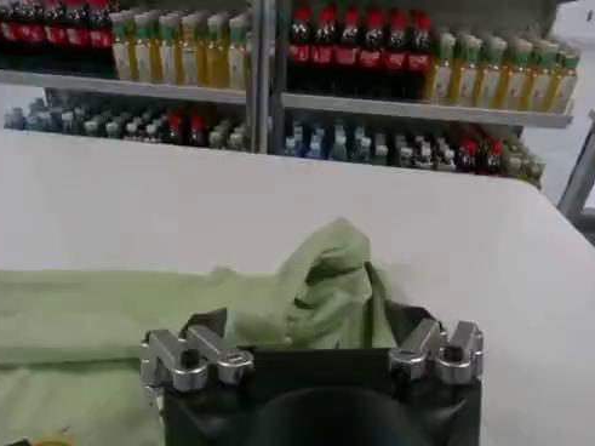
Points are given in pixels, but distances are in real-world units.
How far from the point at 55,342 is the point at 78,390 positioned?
0.152 ft

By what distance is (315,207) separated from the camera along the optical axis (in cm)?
47.4

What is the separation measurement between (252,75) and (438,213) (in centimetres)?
85.6

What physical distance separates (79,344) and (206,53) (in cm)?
115.7

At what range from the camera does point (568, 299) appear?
1.161ft

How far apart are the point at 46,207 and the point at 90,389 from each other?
0.873ft

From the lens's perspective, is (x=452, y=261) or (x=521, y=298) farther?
(x=452, y=261)

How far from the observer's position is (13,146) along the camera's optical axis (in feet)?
1.888

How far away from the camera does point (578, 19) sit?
1392mm

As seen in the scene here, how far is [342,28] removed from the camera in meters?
1.193

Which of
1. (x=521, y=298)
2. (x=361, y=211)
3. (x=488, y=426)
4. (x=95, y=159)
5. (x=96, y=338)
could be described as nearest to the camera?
(x=488, y=426)

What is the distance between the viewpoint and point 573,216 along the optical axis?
1.168 meters

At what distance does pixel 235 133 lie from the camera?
1.367 metres

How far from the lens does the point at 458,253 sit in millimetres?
407

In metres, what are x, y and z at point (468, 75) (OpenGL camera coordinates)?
(0.506, 0.435, -1.188)

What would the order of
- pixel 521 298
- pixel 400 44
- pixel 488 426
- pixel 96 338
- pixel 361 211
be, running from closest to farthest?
pixel 488 426 < pixel 96 338 < pixel 521 298 < pixel 361 211 < pixel 400 44

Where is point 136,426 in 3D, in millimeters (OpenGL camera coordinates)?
(-92, -115, -225)

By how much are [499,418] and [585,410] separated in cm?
6.1

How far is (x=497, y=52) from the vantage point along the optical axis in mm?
1157

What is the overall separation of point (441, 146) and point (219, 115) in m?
0.795

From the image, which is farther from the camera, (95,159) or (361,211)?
(95,159)

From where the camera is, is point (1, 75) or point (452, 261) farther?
point (1, 75)

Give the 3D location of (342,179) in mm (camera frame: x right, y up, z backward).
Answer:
(61, 58, -546)
